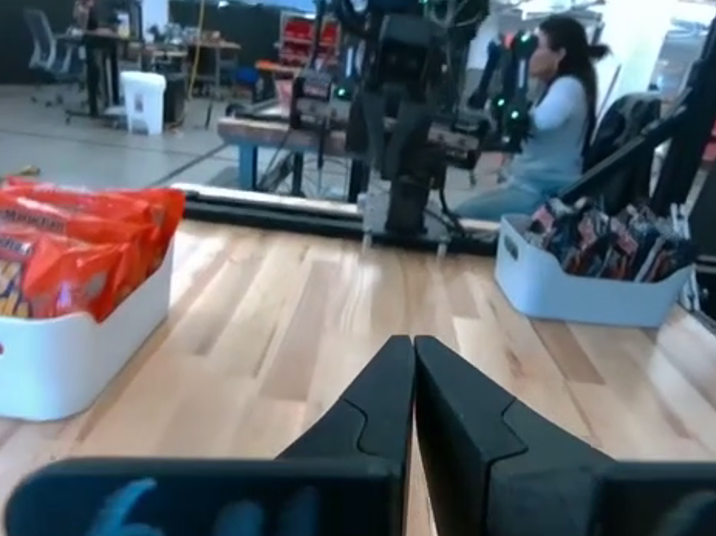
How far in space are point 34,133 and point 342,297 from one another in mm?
5460

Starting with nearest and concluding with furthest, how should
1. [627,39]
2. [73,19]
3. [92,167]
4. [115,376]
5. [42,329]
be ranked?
[42,329] < [115,376] < [92,167] < [627,39] < [73,19]

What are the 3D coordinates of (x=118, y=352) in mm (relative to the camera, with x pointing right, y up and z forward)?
(-181, -65, 382)

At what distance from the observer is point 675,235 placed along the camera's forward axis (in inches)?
20.87

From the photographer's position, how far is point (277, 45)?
18.138 ft

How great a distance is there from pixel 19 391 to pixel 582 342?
0.50 m

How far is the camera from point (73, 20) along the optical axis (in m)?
5.17

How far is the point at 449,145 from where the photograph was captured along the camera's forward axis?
471mm

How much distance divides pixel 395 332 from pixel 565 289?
20.1 centimetres

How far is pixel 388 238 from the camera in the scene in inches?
28.54

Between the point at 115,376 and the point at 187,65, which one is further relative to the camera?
the point at 187,65

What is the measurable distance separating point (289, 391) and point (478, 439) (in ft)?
1.13

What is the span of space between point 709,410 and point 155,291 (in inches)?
19.54

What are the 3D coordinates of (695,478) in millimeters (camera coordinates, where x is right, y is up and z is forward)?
(24, -15, 35)

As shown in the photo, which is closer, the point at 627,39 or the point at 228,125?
the point at 228,125

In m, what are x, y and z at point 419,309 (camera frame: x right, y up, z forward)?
(0.069, -0.046, 0.552)

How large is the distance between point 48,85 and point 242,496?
6.61m

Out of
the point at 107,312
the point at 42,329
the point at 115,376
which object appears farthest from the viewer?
the point at 115,376

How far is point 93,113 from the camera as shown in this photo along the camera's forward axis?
18.396ft

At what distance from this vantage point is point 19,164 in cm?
382.0

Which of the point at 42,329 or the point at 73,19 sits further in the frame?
the point at 73,19

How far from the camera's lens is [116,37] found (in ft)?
17.32

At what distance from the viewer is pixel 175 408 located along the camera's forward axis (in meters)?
0.36
